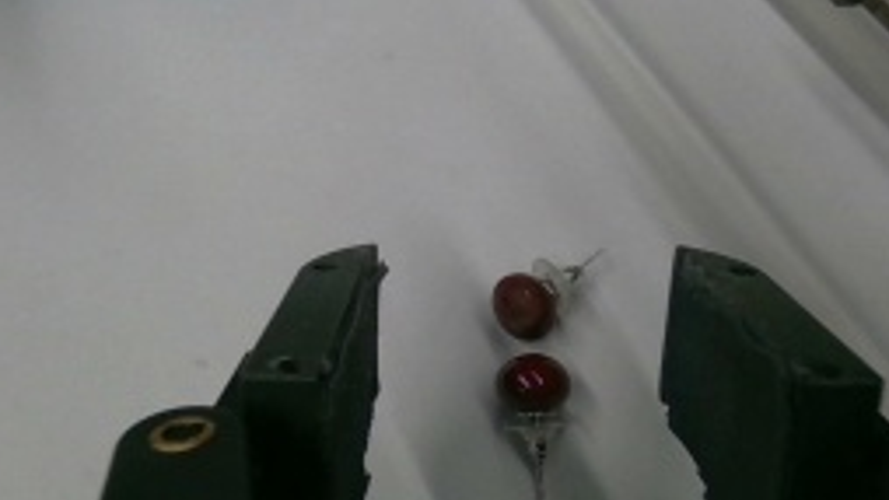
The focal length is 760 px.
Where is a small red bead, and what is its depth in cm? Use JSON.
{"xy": [533, 379], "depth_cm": 11.6}
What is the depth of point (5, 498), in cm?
12.7
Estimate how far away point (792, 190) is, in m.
0.130
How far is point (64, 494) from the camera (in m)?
0.126
